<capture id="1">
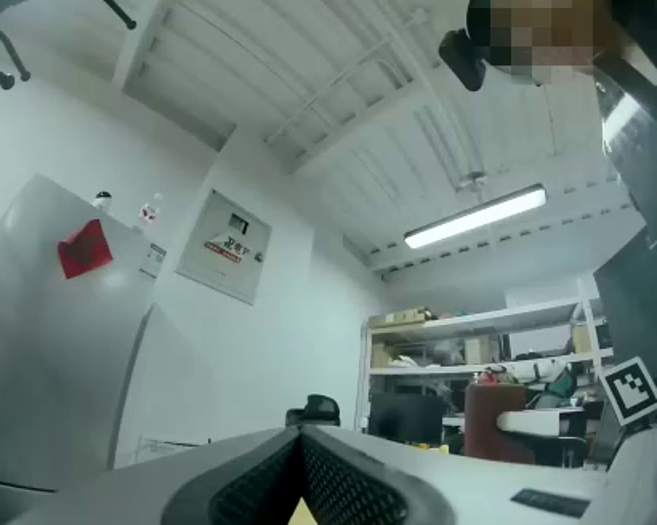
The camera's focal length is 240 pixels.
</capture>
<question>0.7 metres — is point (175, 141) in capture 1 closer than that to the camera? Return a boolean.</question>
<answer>False</answer>
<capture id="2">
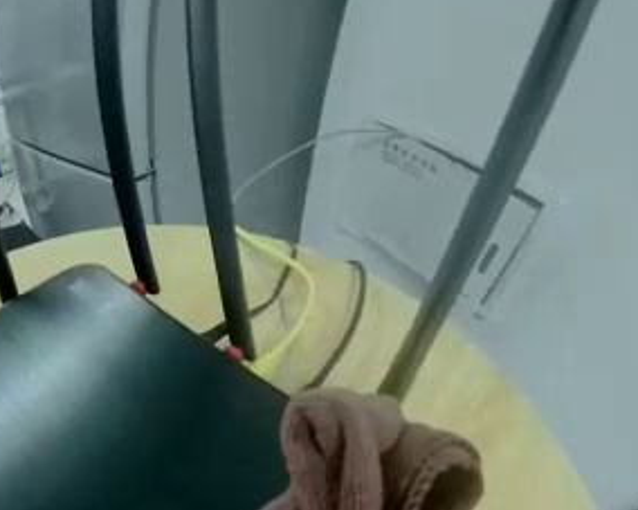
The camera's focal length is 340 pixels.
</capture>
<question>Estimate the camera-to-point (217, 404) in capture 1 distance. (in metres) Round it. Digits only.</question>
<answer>1.0</answer>
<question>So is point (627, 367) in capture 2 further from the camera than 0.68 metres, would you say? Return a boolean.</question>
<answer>False</answer>
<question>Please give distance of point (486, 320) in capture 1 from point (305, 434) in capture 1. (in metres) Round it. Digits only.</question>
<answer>2.3</answer>
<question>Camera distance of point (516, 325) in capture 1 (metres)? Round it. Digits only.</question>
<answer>2.0</answer>
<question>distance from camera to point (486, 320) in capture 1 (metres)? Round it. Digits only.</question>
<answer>1.9</answer>
